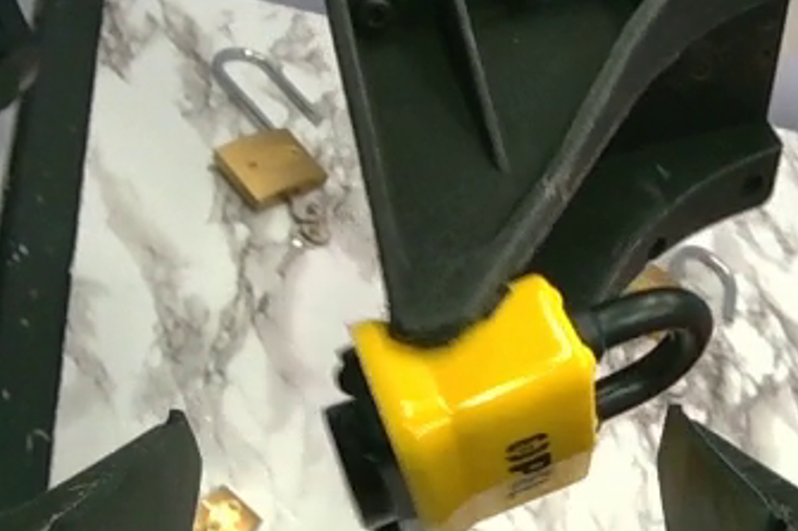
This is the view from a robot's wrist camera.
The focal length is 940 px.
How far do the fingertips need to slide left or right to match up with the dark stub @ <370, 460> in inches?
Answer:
0.4 inches to the left.
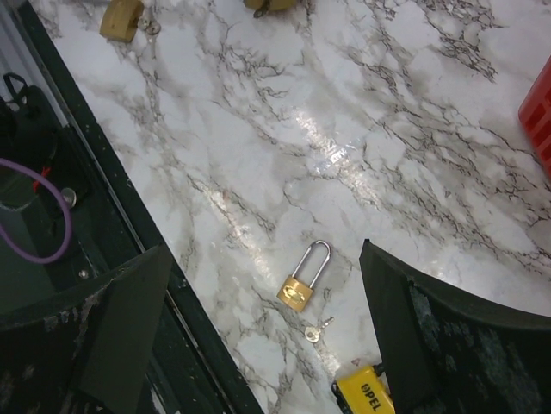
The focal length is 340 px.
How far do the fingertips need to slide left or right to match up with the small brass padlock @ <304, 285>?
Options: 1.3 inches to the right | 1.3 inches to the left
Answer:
1.3 inches to the right
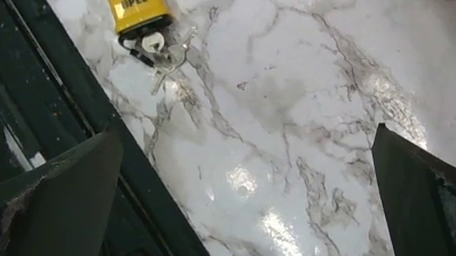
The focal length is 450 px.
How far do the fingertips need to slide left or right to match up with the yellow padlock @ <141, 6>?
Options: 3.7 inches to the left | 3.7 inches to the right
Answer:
3.7 inches to the left
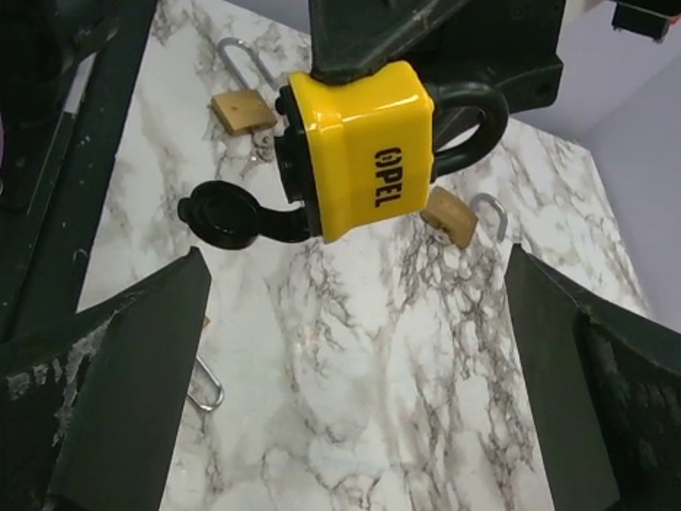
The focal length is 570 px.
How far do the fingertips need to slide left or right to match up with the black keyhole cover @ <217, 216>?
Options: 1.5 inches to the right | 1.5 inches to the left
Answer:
1.5 inches to the left
